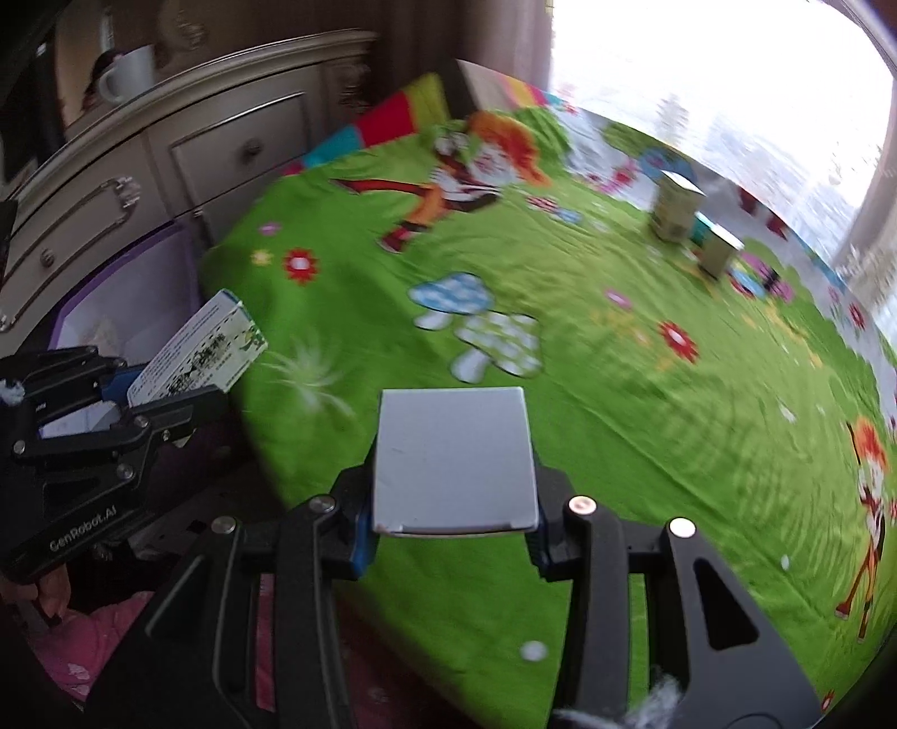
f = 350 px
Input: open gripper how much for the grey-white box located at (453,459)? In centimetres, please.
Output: It measures about 4.0 centimetres.
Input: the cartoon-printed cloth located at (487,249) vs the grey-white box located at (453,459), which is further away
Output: My answer is the cartoon-printed cloth.
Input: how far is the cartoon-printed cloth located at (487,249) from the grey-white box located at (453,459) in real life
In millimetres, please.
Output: My estimate is 225 millimetres.
